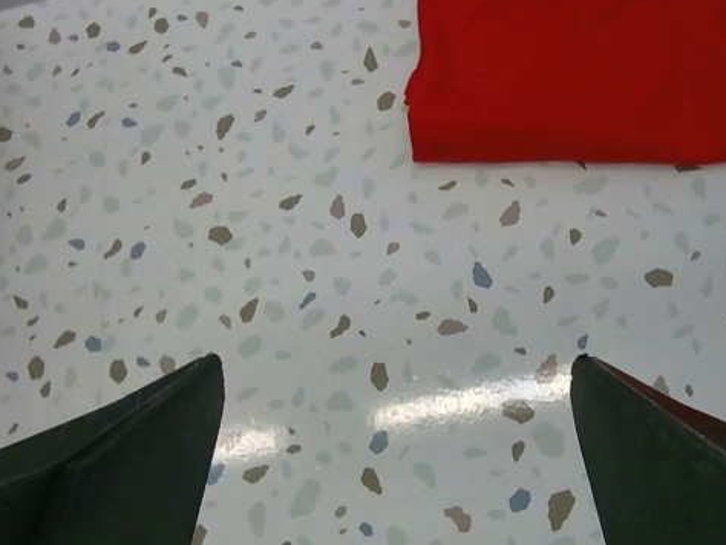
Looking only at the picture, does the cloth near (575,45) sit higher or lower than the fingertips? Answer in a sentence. The cloth near (575,45) is higher in the picture.
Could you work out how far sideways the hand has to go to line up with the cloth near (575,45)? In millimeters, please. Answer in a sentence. I need to move sideways to line up with the cloth near (575,45), and the move is 133 millimeters right.
